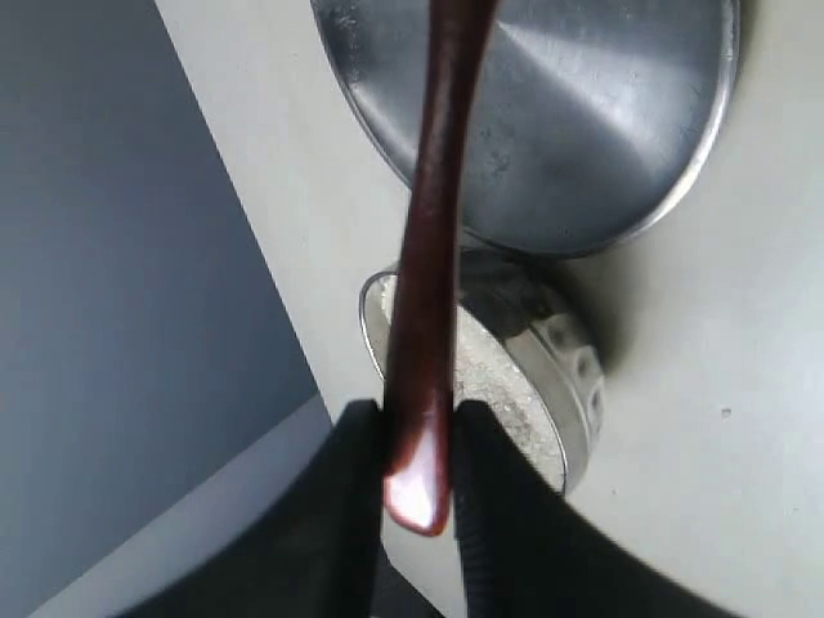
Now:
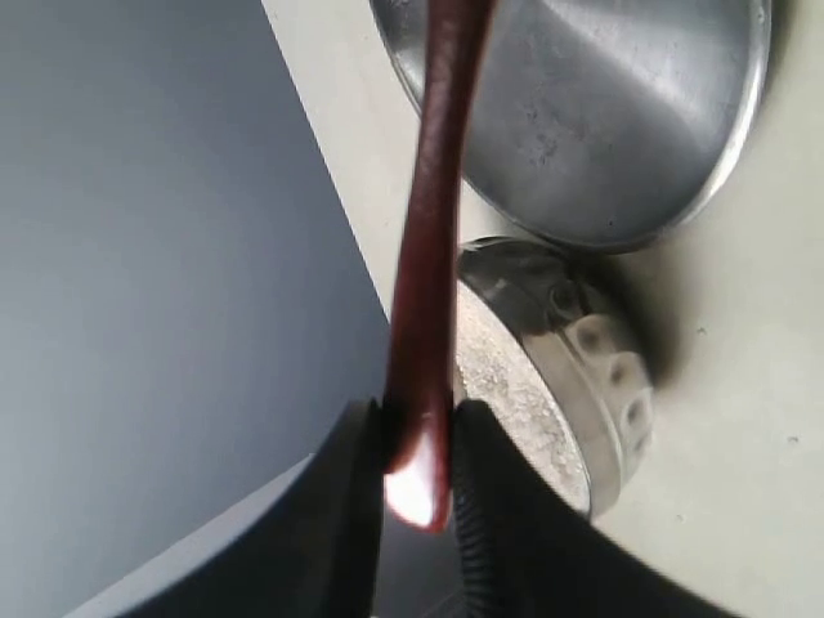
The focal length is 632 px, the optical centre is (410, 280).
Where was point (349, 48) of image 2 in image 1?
[271, 63]
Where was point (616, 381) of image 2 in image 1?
[581, 373]
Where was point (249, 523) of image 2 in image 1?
[135, 563]
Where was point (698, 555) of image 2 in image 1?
[629, 524]
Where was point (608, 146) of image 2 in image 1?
[564, 162]
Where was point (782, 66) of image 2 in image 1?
[738, 92]
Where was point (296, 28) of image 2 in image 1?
[204, 41]
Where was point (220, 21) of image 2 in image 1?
[91, 27]
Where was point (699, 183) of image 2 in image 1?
[659, 197]
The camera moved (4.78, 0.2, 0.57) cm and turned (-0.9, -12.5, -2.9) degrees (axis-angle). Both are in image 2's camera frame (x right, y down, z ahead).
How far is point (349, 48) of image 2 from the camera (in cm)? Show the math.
Same point in image 1: (271, 63)
Lens distortion: small
Corrected for the turn = (271, 63) rotated by (0.9, 12.5, 2.9) degrees = (422, 53)
Shift in x = 422 - 349 = 73 px
Pixels from centre = 422 - 410 = 12 px
Depth = (focal length · move right - pixels from centre · move ahead) / shift = (632 · 4.78 - 12 · 0.57) / 73 = (3020.96 - 6.84) / 73 = 3014.12 / 73 = 41.3 cm
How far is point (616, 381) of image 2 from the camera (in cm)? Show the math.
Same point in image 1: (581, 373)
Lens distortion: small
Corrected for the turn = (581, 373) rotated by (0.9, 12.5, 2.9) degrees = (735, 384)
Shift in x = 735 - 616 = 119 px
Pixels from centre = 735 - 410 = 325 px
Depth = (focal length · move right - pixels from centre · move ahead) / shift = (632 · 4.78 - 325 · 0.57) / 119 = (3020.96 - 185.25) / 119 = 2835.71 / 119 = 23.8 cm
